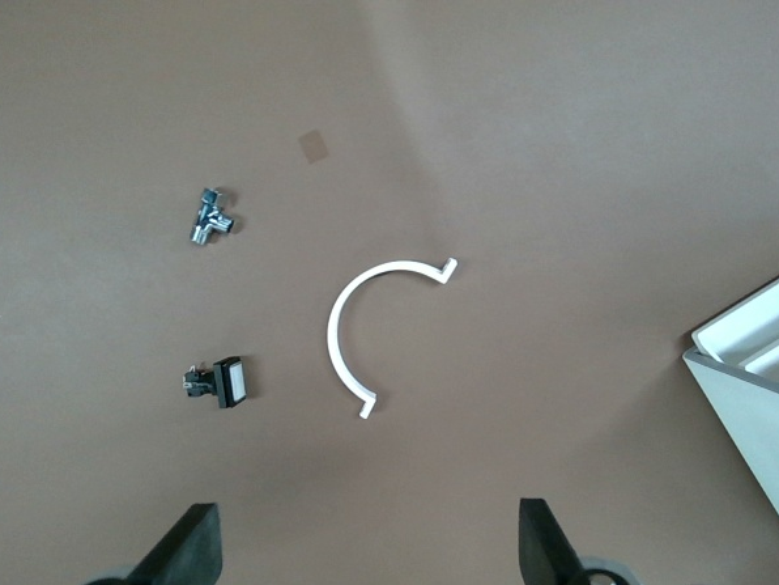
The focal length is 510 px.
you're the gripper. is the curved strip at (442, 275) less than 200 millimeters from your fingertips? no
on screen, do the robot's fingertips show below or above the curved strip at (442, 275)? below
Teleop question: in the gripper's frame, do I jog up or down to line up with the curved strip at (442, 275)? up
